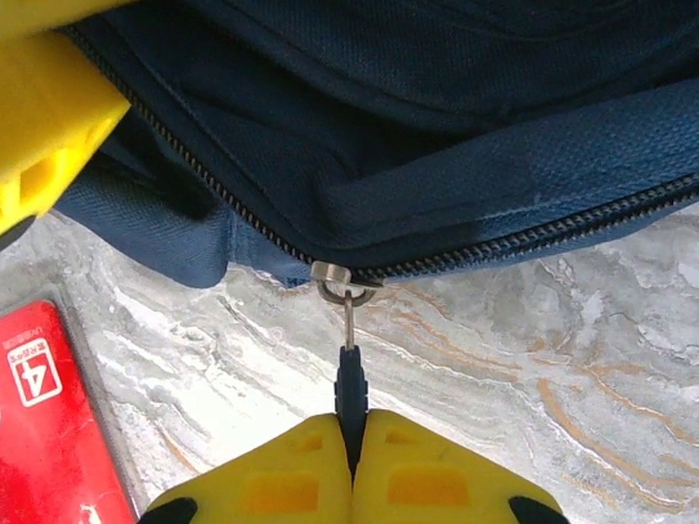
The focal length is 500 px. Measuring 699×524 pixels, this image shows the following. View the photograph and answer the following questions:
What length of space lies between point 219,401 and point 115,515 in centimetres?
6.1

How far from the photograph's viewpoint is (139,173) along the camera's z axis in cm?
12.5

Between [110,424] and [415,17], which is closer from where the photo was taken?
[415,17]

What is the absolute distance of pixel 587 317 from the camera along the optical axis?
152 mm

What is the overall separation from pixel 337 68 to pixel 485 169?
52 millimetres

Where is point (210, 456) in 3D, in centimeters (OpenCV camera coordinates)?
(-5.0, 7.0, 18.2)

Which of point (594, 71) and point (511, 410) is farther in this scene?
point (511, 410)

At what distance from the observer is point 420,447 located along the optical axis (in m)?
0.078

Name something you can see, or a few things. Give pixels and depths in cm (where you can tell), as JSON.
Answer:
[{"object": "red box", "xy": [10, 458], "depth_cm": 19.5}, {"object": "metal slider", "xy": [335, 281]}]

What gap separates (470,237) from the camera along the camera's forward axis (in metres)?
0.096

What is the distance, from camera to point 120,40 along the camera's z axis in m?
0.102

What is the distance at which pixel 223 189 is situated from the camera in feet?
0.331

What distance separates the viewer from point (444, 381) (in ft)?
0.532

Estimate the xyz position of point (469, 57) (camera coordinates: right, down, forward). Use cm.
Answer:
(3.1, -5.3, 12.9)

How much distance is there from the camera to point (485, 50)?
0.129 m

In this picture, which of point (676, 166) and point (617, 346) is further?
point (617, 346)

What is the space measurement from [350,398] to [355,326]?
0.079m

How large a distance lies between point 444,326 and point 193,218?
3.32 inches
